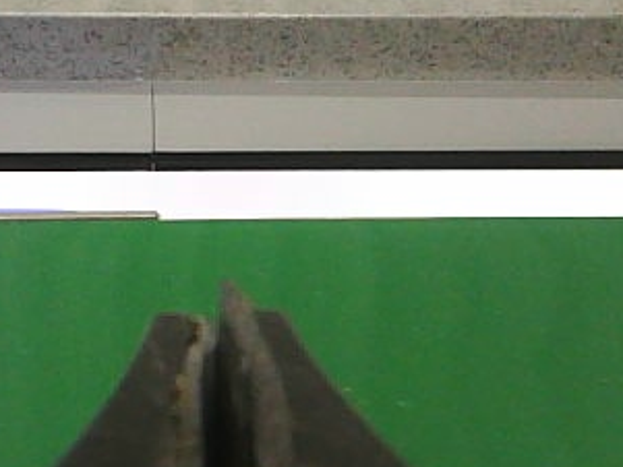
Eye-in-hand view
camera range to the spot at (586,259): 15 inches
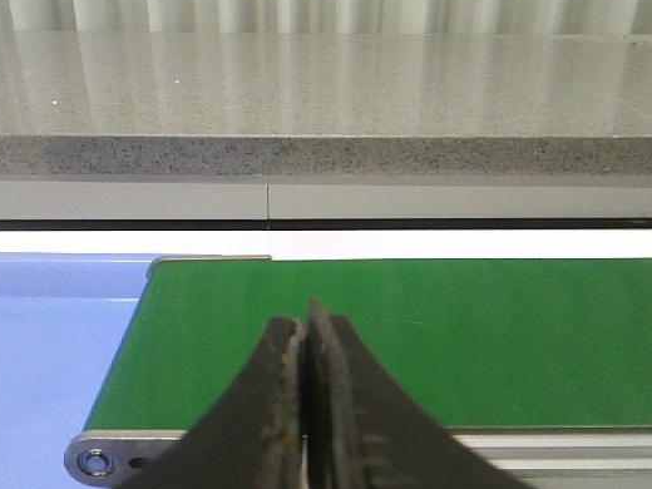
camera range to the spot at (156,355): 12 inches
